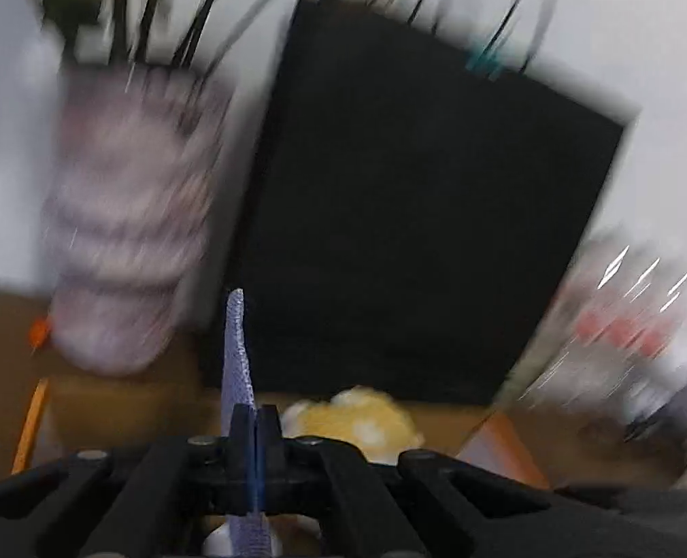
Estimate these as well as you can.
How far is pixel (x=181, y=452) from where the picture was taken, in cm?
Looks like 9.2 cm.

Which one is more in the foreground, pixel (x=555, y=284) or pixel (x=417, y=98)?
Pixel (x=417, y=98), by the look of it.

Which one is closer to the lens, pixel (x=292, y=171) or pixel (x=113, y=5), in this image?
Pixel (x=113, y=5), it seems.

Estimate how far pixel (x=113, y=5) lies from pixel (x=181, y=452) in the physical scene. (in cm)
Just about 27.7 cm.

Depth of pixel (x=424, y=98) from the viewer, in cm?
Estimated at 32.4 cm.

What is the true 3D distance from pixel (x=424, y=98) to pixel (x=555, y=284), in cm?
Somewhere around 18.2 cm.

depth of pixel (x=33, y=148)
(in cm)
Its depth is about 38.6 cm.

